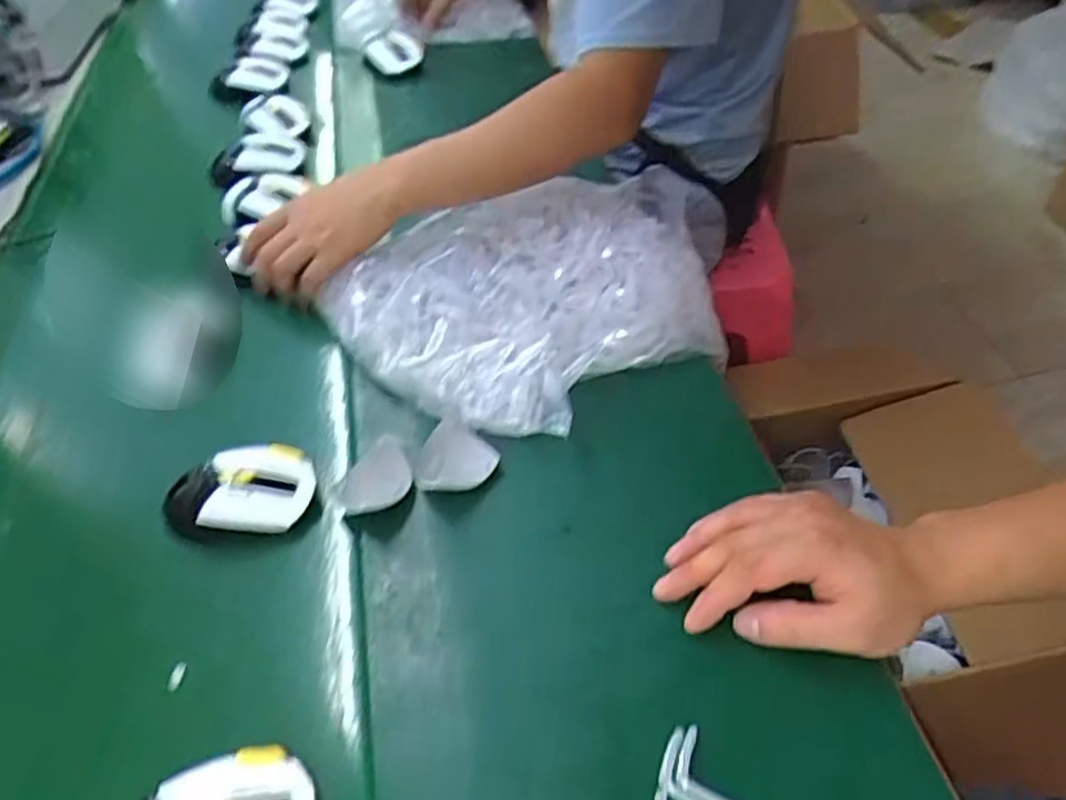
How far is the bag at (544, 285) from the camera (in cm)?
67.3
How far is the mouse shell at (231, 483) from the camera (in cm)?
56.6
